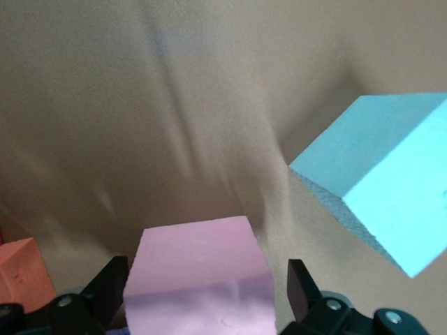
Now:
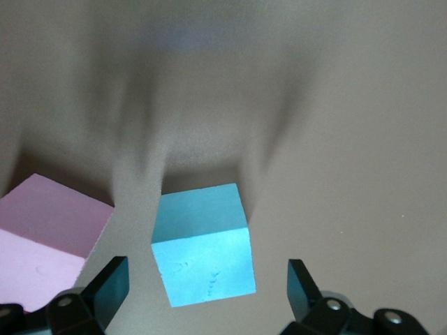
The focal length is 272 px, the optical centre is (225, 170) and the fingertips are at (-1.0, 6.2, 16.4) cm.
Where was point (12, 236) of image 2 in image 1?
[174, 293]
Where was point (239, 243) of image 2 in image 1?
out of view
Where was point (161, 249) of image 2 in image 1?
[358, 198]
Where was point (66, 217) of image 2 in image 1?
[210, 246]
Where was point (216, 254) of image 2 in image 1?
[431, 161]
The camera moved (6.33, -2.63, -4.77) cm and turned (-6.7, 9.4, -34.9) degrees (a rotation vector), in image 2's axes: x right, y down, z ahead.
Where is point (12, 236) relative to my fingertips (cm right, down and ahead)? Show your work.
Match in image 1: (174, 293)
Lens distortion: small
Corrected for the turn = (174, 293) rotated by (6.7, -9.4, 34.9) degrees = (76, 200)
Disparity in x = 76 − 12 = 64 px
Pixels from centre = 76 − 225 = -149 px
Depth = (focal length × move right − pixels from centre × move ahead) ÷ disparity = (272 × 6.33 − (-149) × (-4.77)) ÷ 64 = (1721.76 − 710.73) ÷ 64 = 1011.03 ÷ 64 = 15.8 cm
Right of the camera = (x − centre x) × depth ÷ focal length = (12 − 225) × 15.8 ÷ 272 = -12.4 cm
Down from the camera = (y − centre y) × depth ÷ focal length = (236 − 170) × 15.8 ÷ 272 = 3.8 cm
Offset = (right, down, depth) − fingertips = (-12.4, 3.8, 15.8) − (-1.0, 6.2, 16.4) = (-11.4, -2.4, -0.6) cm
Between the fingers? no
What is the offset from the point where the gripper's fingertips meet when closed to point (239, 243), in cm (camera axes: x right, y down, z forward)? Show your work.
Match in image 1: out of view, so can't triangulate
Depth ≈ 16.9 cm
Right of the camera = (x − centre x) × depth ÷ focal length = (239 − 225) × 16.9 ÷ 272 = 0.9 cm
Down from the camera = (y − centre y) × depth ÷ focal length = (243 − 170) × 16.9 ÷ 272 = 4.5 cm
Offset = (right, down, depth) − fingertips = (0.9, 4.5, 16.9) − (-1.0, 6.2, 16.4) = (1.9, -1.7, 0.5) cm
Between the fingers? maybe
